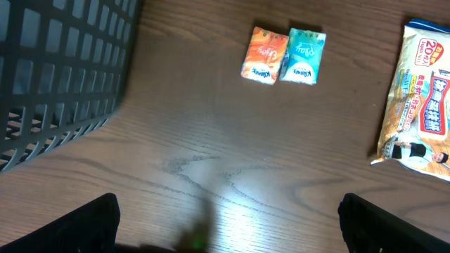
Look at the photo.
A grasp on the teal packet at pixel (302, 58) requires a jaw opening of about 5 centimetres.
Measured across, the orange packet at pixel (268, 46) comes to 5 centimetres.
In this image, the depth of the teal packet at pixel (302, 58) is roughly 33 centimetres.
The longest visible dimension of the orange packet at pixel (268, 46) is 7 centimetres.
From one end to the other, the teal packet at pixel (302, 58) is roughly 7 centimetres.
